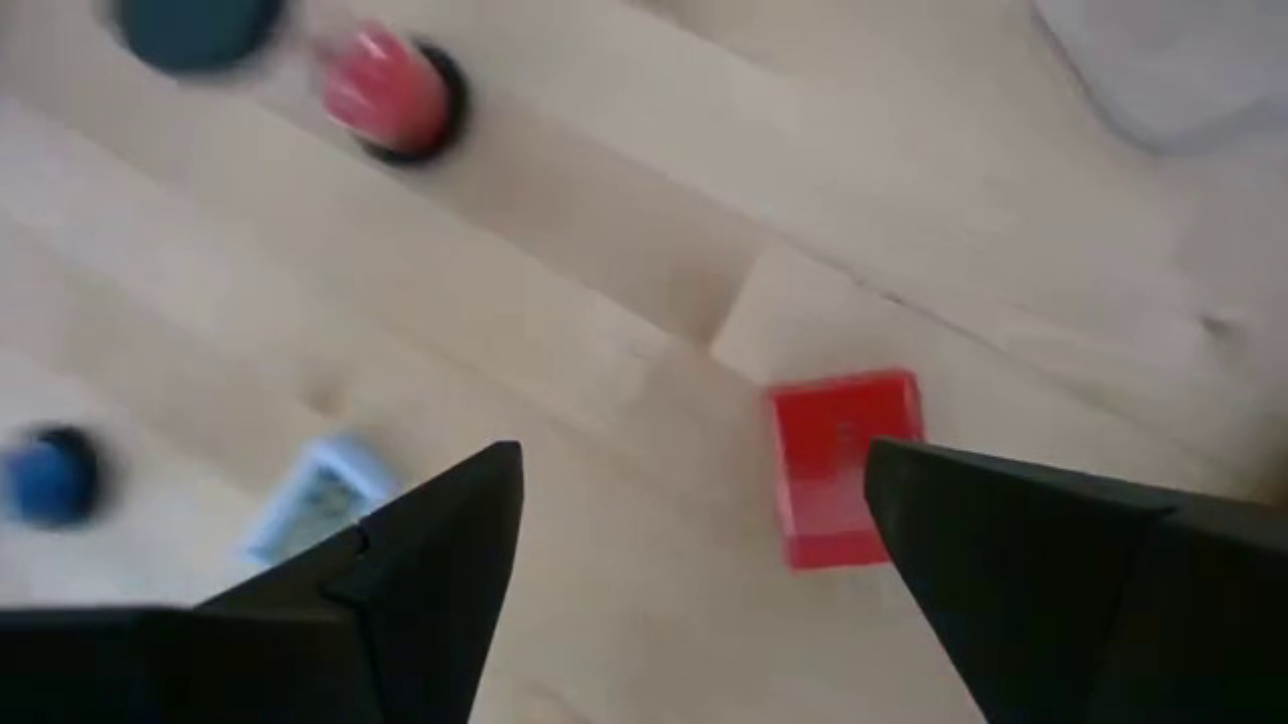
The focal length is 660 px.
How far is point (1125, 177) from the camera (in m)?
0.197
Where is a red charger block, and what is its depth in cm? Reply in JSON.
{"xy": [834, 413], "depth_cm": 20.9}
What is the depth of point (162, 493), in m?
0.276
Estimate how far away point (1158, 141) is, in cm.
19.4
